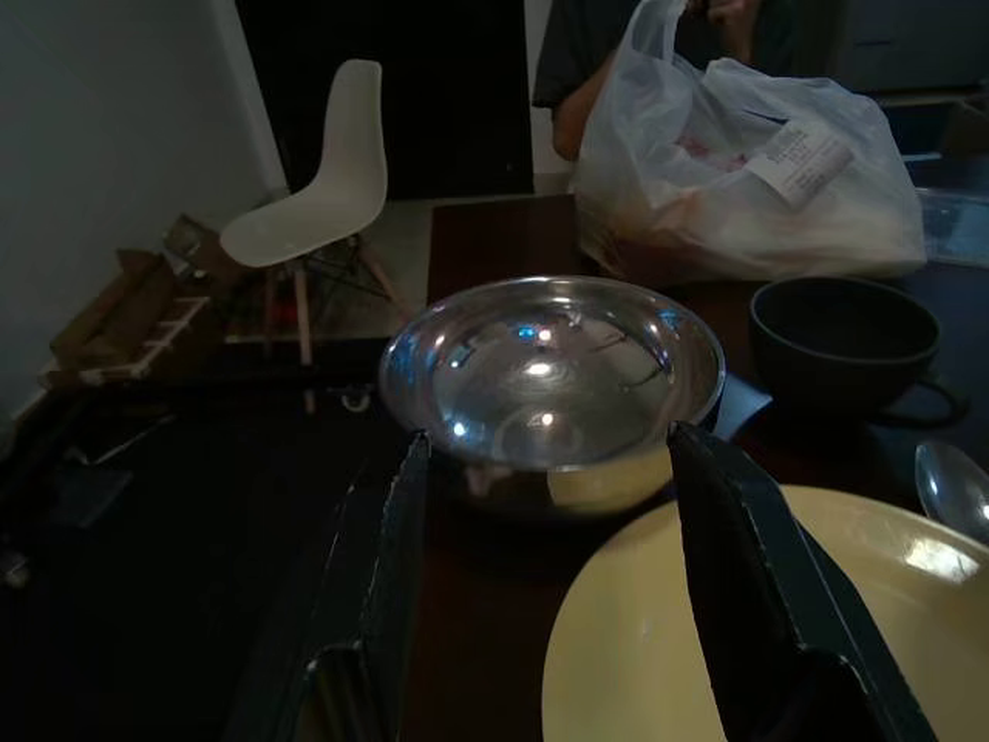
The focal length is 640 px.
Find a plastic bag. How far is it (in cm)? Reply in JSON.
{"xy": [740, 172], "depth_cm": 47.5}
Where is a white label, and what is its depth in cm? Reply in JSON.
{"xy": [804, 153], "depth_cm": 45.3}
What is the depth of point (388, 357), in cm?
32.0
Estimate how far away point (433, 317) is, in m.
0.354
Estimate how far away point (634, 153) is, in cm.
47.2
